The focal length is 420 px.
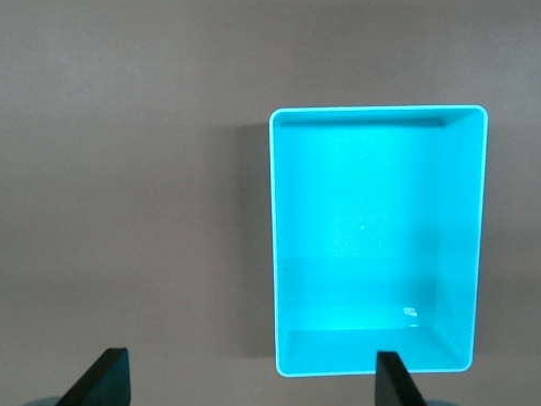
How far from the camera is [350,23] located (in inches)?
20.42

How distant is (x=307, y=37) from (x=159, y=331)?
0.44 metres

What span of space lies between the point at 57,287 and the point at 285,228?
324 millimetres

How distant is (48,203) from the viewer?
56.4 centimetres

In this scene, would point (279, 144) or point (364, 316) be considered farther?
point (364, 316)

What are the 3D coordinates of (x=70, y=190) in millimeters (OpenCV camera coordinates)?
(-264, -16, 561)

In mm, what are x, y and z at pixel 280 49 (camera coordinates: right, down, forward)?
(13, -192, 526)

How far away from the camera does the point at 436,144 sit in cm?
53.6

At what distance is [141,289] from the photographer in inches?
22.83

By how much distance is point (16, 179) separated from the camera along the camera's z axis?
0.56m

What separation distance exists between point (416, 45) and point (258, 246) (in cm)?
32.9

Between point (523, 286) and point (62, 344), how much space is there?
0.65 metres

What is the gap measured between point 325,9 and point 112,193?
36.0 centimetres

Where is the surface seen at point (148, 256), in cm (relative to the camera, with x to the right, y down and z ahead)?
(-16.5, 7.3, 57.2)

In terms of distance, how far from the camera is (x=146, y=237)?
22.37 inches

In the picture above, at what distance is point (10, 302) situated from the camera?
58.7 cm

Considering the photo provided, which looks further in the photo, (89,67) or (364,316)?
(364,316)

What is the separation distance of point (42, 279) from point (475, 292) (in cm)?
55.6

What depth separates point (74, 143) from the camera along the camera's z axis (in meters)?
0.55

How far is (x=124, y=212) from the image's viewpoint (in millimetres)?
564
